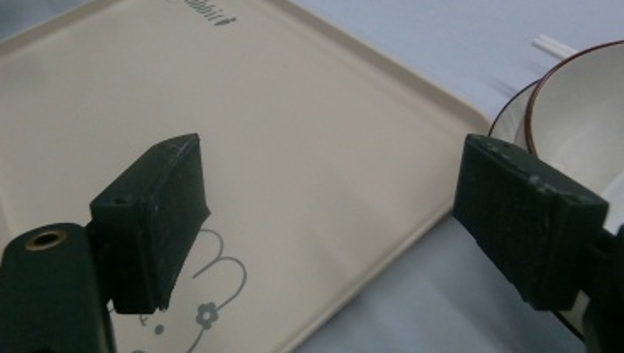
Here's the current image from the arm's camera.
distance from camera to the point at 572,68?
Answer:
14.5 cm.
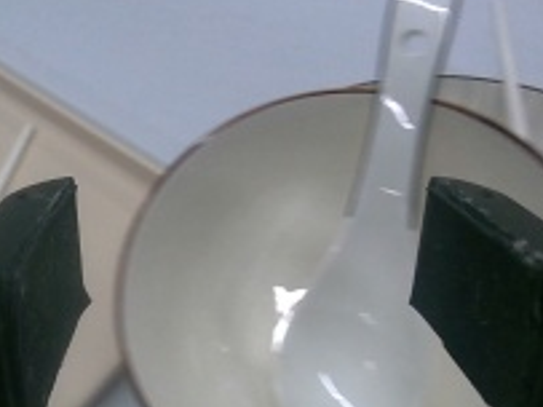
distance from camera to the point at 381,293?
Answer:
16.7 cm.
